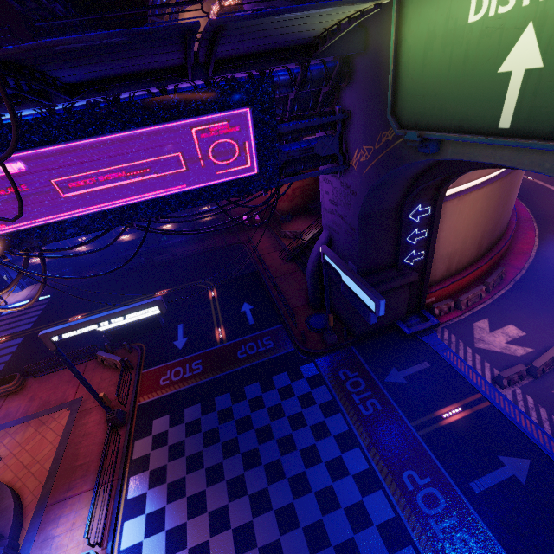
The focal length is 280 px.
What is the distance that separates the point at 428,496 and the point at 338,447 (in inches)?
153

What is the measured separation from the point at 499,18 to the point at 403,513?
1554 centimetres

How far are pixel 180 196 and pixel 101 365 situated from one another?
15612mm

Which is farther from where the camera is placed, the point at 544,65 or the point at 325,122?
the point at 325,122

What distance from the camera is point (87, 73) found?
7.79m

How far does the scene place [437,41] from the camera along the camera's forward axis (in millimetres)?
6879

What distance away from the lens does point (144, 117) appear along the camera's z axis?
366 inches

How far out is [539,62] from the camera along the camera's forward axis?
5125 mm

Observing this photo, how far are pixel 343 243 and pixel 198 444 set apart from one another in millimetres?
13789

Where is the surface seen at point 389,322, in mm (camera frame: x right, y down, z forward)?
(7659, 3081, 18781)

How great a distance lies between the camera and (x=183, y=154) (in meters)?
10.6

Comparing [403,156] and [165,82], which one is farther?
[403,156]

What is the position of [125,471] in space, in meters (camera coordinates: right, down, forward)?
(-7.63, 9.81, 13.98)

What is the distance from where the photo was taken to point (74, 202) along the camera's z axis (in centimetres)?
1052

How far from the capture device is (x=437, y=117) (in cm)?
749

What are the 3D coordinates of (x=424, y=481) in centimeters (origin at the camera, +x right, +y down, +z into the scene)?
(625, 867, 1173)

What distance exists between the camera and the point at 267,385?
16812 mm

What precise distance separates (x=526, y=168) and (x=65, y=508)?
70.4 feet

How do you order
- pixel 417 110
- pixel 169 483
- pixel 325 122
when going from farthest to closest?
pixel 169 483
pixel 325 122
pixel 417 110

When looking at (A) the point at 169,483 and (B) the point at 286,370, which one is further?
(B) the point at 286,370

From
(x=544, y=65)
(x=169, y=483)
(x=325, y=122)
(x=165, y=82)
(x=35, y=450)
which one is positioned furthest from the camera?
(x=35, y=450)

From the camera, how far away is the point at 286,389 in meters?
16.4

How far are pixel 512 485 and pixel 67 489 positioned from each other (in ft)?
65.5
